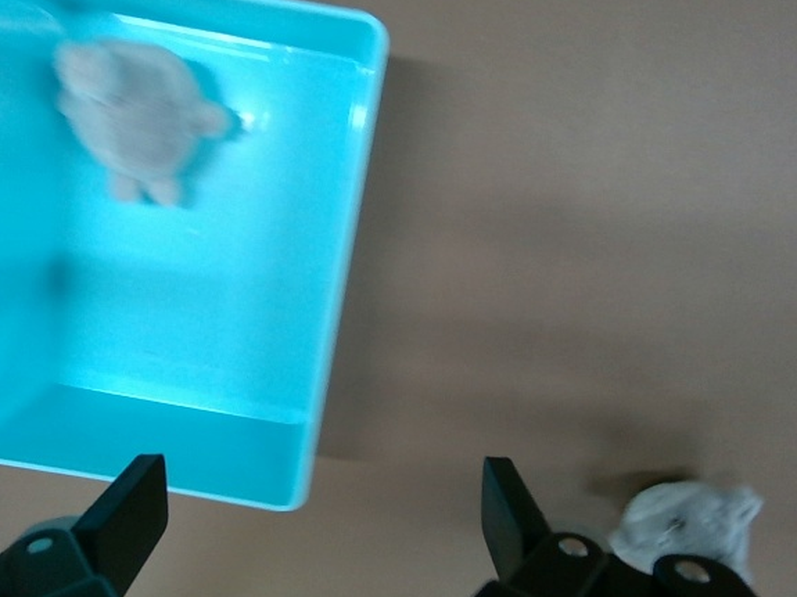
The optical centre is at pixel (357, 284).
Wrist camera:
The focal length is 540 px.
Quick one: the grey plush toy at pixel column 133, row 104 relative to the gripper fingertips, in centimeters, axes x right, y down, z forward?
Answer: [-13.1, -17.6, 17.4]
